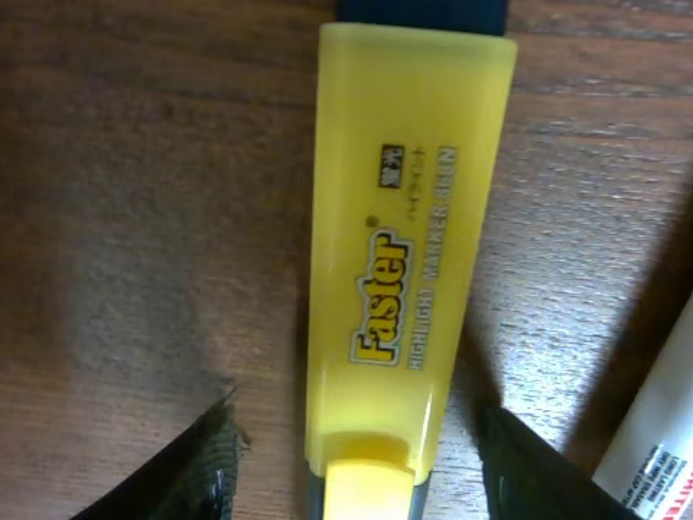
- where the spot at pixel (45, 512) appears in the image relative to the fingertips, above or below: below
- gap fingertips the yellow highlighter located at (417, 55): 7 cm
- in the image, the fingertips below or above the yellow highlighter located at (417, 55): below
